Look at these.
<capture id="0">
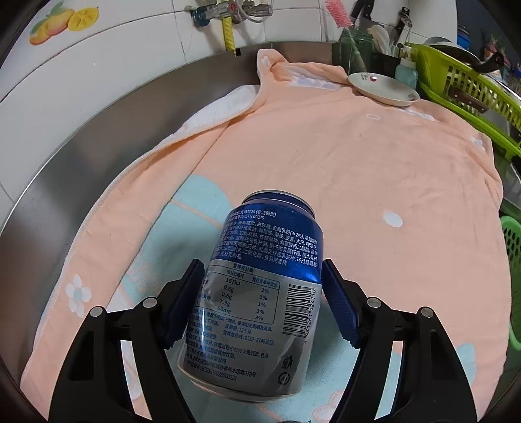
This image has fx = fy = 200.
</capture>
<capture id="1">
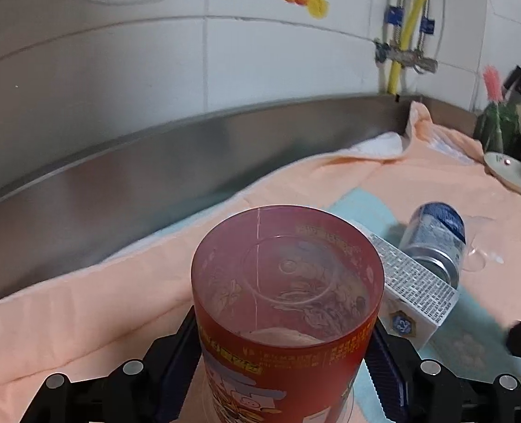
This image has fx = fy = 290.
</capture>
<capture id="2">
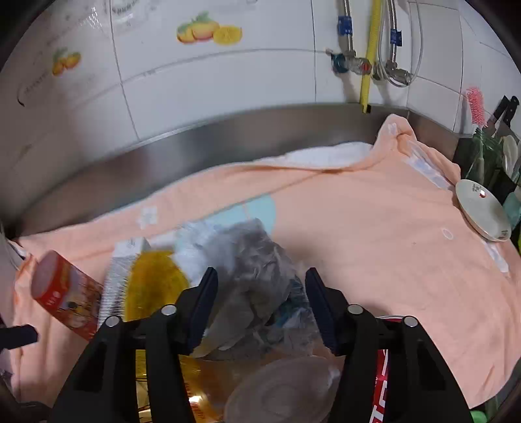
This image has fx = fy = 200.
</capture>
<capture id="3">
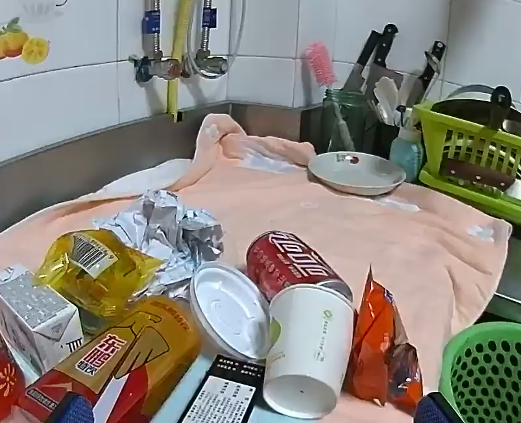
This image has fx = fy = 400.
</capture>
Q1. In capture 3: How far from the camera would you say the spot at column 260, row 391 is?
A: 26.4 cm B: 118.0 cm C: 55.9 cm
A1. A

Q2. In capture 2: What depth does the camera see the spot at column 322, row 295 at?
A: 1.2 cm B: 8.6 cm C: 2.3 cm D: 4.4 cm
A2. B

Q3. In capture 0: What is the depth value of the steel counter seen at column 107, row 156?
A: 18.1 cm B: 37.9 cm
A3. A

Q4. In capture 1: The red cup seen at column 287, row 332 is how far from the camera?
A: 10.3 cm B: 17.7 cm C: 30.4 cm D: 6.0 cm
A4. D

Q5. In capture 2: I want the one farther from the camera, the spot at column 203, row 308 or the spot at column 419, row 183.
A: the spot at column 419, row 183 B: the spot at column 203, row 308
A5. A

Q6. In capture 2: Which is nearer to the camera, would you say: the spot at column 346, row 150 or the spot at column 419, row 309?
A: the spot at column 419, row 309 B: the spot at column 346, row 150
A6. A

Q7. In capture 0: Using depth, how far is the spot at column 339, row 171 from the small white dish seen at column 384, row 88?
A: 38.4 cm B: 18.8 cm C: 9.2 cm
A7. A

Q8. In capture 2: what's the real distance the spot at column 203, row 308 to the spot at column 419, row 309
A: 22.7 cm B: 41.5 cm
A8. A

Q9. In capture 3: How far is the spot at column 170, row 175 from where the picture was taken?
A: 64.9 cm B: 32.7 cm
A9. A

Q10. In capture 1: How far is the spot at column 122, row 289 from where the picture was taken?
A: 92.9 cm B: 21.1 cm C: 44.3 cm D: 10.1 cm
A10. B

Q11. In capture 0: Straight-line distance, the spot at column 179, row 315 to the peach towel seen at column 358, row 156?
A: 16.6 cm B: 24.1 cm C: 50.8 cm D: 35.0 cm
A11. B

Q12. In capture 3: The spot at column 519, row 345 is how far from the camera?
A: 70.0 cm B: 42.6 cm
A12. B

